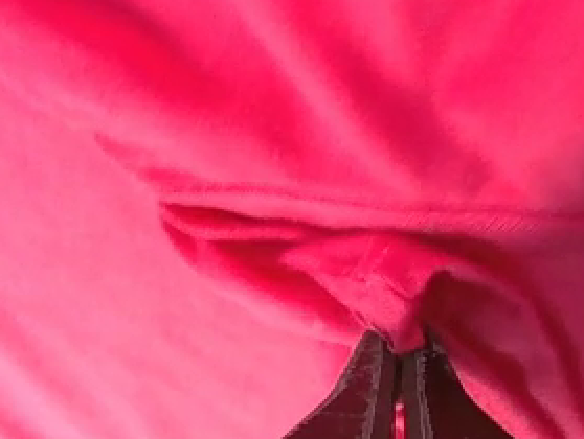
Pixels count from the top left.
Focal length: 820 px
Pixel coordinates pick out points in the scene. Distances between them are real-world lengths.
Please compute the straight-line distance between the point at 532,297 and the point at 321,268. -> About 39 millimetres.
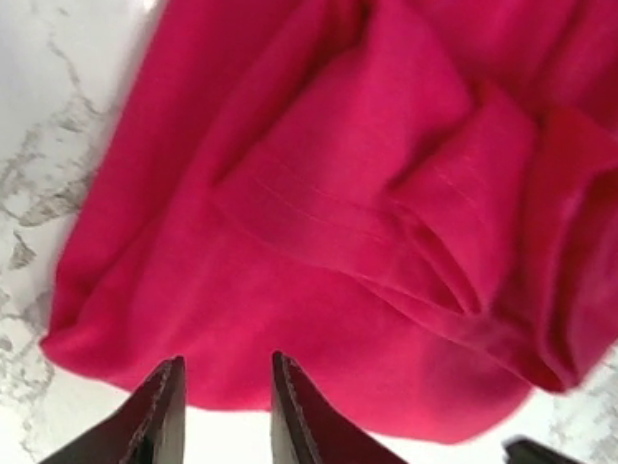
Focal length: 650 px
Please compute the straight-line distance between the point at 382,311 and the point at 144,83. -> About 107 millimetres.
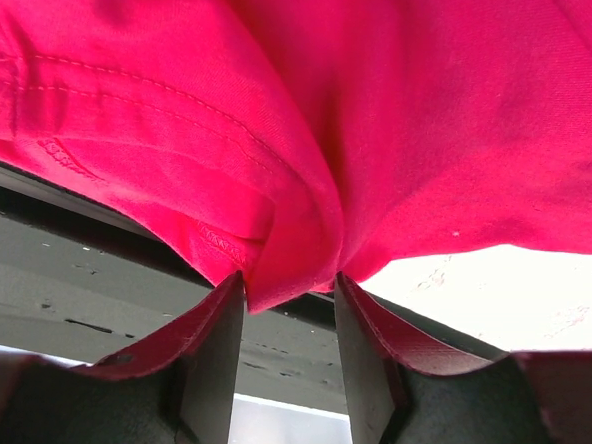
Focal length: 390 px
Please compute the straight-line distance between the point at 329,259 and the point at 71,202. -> About 103 millimetres.
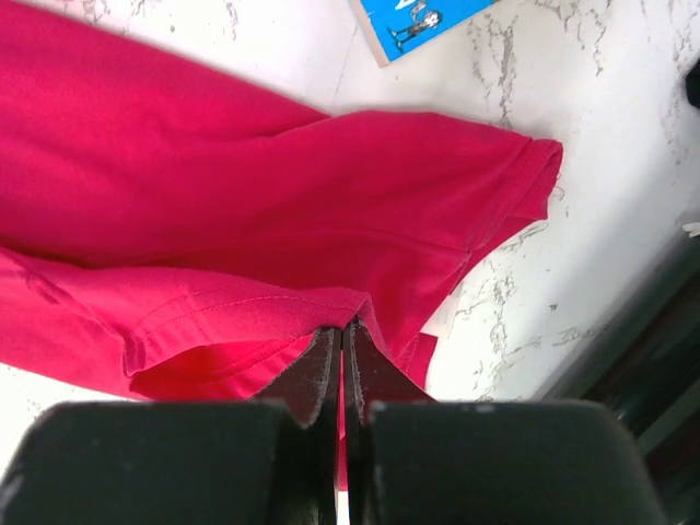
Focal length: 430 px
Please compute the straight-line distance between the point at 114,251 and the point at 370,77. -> About 169 millimetres.
